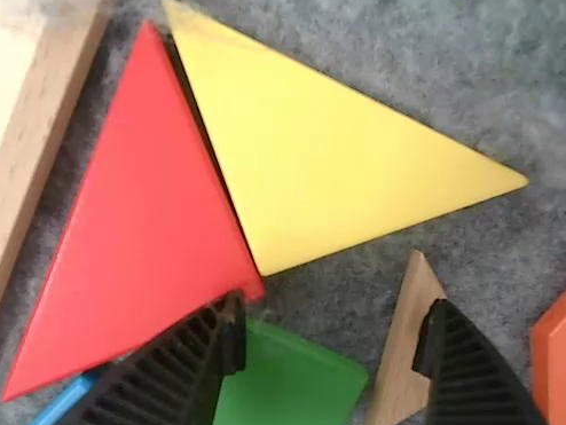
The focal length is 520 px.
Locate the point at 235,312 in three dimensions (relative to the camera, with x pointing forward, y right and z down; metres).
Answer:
(0.109, -0.010, 0.021)

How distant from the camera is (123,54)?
0.127m

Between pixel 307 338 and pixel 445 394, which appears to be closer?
pixel 445 394

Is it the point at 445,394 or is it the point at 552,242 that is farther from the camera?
the point at 552,242

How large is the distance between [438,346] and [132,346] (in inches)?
2.74

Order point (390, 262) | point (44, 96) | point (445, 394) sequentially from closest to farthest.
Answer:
point (445, 394) → point (44, 96) → point (390, 262)

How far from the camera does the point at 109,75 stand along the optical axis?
127mm

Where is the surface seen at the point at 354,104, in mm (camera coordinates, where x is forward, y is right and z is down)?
(123, 17, -25)

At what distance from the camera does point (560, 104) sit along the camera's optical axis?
123 mm

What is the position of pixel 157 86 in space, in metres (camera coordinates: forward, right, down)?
(0.118, -0.028, -0.029)

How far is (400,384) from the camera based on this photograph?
0.129 meters

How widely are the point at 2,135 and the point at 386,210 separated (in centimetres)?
9.4

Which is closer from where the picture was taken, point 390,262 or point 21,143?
point 21,143

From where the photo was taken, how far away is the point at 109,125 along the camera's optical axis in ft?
0.386

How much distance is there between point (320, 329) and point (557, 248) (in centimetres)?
6.6

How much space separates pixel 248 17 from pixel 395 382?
0.097 m

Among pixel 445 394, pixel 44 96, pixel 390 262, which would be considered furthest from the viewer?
pixel 390 262

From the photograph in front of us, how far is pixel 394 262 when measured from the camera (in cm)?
13.7

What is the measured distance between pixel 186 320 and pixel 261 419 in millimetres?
39

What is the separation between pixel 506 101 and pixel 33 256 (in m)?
0.120

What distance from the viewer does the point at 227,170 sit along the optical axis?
12.3 centimetres

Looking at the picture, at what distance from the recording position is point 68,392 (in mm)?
124

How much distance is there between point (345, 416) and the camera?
0.127 meters
